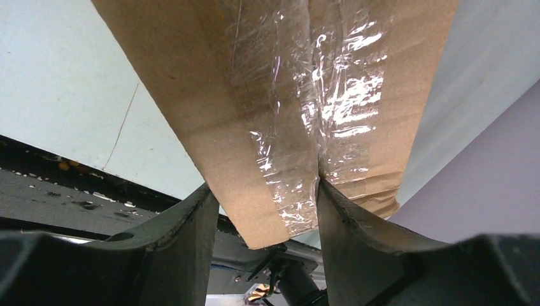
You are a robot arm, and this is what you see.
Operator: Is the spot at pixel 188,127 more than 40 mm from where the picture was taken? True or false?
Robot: True
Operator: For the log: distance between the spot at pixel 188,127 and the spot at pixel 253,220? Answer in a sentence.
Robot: The 3D distance between the spot at pixel 188,127 and the spot at pixel 253,220 comes to 73 mm.
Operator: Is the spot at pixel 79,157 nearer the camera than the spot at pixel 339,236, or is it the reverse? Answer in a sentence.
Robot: From the camera's viewpoint, the closer of the spot at pixel 79,157 and the spot at pixel 339,236 is the spot at pixel 339,236.
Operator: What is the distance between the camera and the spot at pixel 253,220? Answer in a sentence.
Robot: Looking through the camera, the spot at pixel 253,220 is about 154 mm away.
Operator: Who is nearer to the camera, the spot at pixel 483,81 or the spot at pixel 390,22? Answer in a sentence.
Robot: In the depth comparison of the spot at pixel 483,81 and the spot at pixel 390,22, the closer one is the spot at pixel 390,22.
